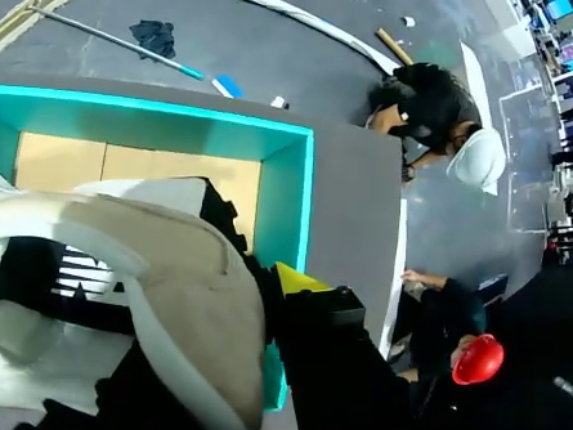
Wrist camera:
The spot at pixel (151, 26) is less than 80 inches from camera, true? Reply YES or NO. YES.
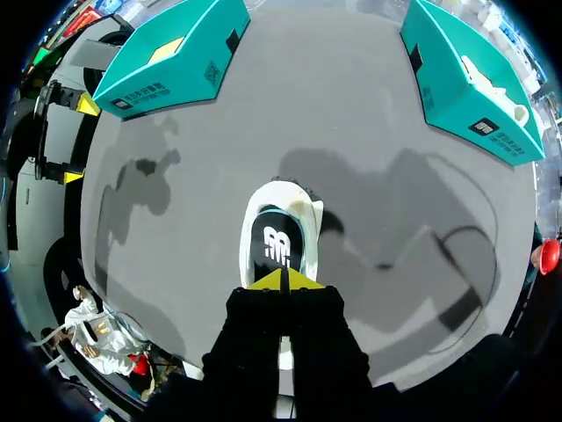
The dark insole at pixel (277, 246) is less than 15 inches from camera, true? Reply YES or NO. YES.
